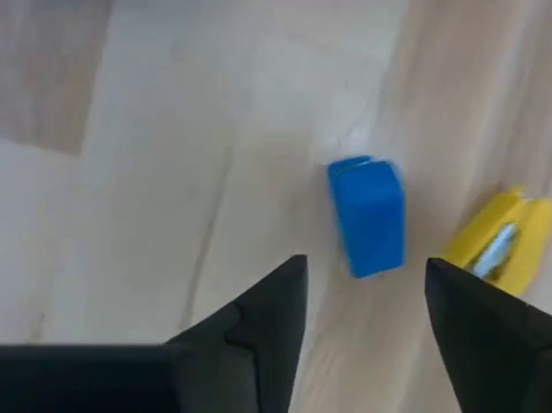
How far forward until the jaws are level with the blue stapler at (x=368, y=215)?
0.5in

